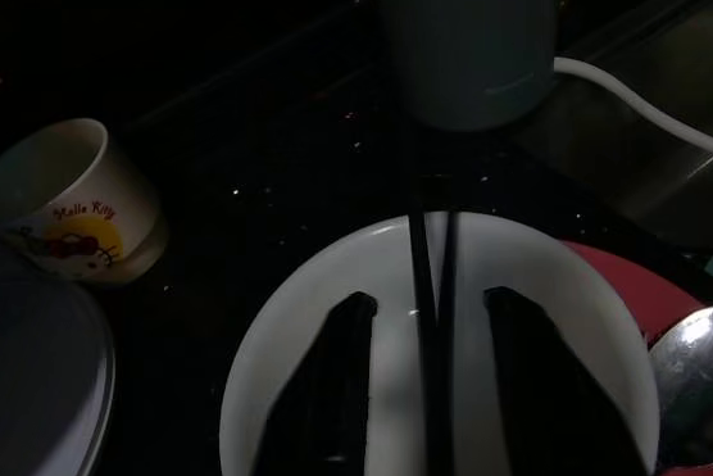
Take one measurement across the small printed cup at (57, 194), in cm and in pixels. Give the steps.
Real size: about 10.6 cm
Opposite edges: (16, 143), (127, 281)
Apparent size = sqrt((127 - 16)^2 + (281 - 143)^2) = 177 px
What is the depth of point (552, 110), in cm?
38.3
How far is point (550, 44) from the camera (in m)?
0.323
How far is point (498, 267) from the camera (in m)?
0.222
